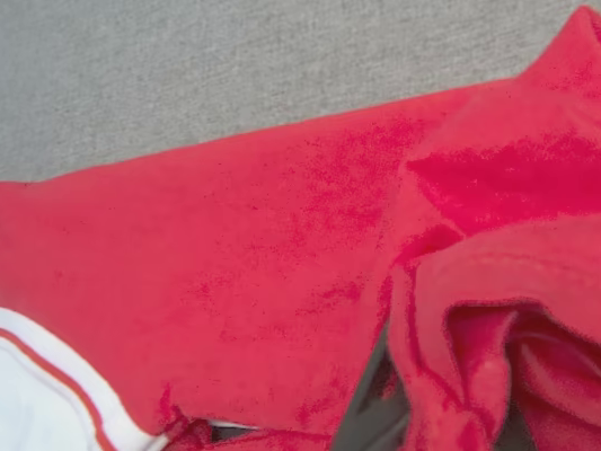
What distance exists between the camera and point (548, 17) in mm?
155

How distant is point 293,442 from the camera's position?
0.513 ft

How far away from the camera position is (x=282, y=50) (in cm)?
21.2

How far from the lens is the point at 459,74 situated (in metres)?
0.166

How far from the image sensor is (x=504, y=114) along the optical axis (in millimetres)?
107

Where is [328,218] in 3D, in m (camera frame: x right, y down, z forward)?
(0.009, -0.002, 0.172)

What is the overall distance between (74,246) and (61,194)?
0.026 m

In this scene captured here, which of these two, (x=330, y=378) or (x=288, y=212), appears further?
(x=288, y=212)

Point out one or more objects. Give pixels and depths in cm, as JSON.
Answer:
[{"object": "garment", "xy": [232, 257], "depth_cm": 18.9}]

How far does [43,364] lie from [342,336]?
0.116 m

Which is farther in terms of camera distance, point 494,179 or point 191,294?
point 191,294

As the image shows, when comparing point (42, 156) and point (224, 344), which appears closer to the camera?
point (224, 344)

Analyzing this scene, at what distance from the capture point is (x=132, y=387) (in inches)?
7.30

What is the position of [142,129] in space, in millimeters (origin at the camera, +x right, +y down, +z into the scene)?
(-62, -38, 245)

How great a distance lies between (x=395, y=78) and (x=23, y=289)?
0.523 feet

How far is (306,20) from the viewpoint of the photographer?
0.209 m

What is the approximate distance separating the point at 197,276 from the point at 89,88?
128mm

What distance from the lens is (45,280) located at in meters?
0.226
